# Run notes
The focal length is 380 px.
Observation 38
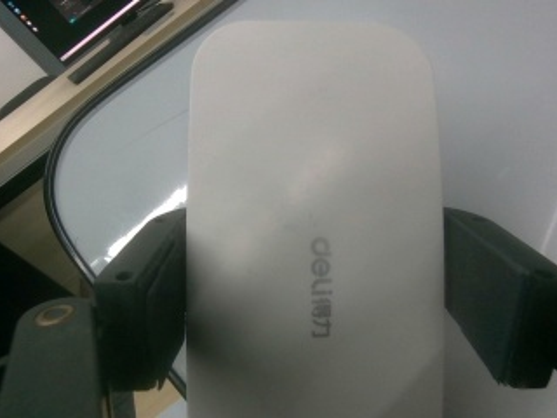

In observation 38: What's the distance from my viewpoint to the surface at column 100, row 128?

11.7 cm

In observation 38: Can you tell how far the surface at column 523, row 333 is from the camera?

6.7 cm

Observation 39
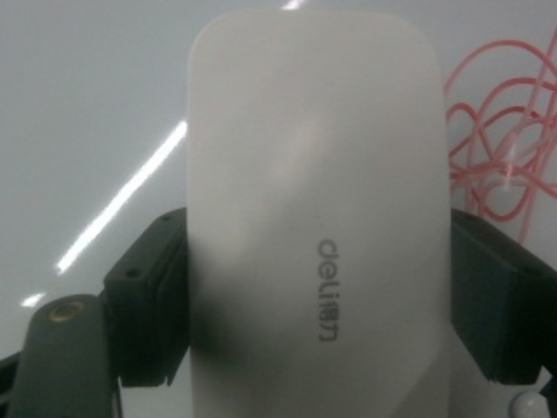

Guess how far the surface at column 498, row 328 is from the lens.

6.9 cm

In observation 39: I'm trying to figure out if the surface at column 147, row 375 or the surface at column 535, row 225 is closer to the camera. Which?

the surface at column 147, row 375

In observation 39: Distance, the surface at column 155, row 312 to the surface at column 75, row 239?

7.1 cm

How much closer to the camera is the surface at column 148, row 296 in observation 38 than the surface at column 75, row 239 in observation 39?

5.6 cm

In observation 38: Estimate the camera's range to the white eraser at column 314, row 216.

8.5 cm

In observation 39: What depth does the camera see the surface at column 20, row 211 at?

12.1 cm

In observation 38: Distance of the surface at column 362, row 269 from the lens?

8.5 cm

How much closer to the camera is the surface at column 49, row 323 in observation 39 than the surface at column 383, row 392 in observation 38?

2.1 cm

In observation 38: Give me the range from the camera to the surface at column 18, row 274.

100.9 cm

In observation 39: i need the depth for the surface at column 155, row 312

6.8 cm

